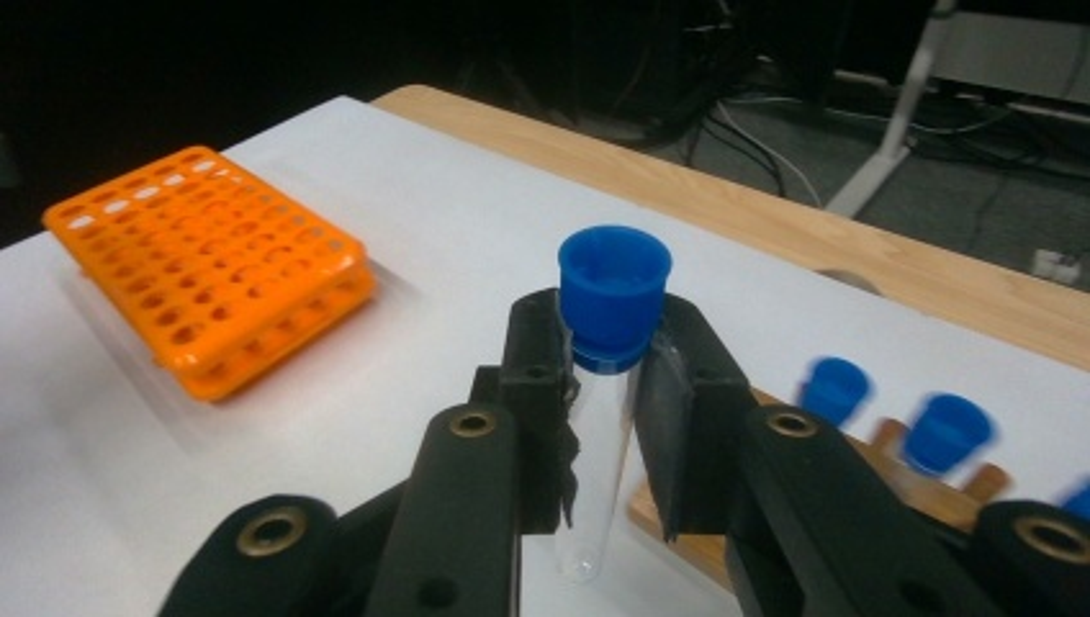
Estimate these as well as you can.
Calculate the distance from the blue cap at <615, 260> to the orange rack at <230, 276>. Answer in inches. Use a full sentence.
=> The distance of the blue cap at <615, 260> from the orange rack at <230, 276> is about 12.6 inches.
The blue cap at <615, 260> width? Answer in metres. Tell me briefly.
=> The blue cap at <615, 260> measures 0.014 metres across.
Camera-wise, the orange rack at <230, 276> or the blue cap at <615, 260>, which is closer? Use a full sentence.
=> Between the orange rack at <230, 276> and the blue cap at <615, 260>, the one that comes first in depth is the blue cap.
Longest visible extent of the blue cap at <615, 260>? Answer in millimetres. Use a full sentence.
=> At full length, the blue cap at <615, 260> measures close to 22 millimetres.
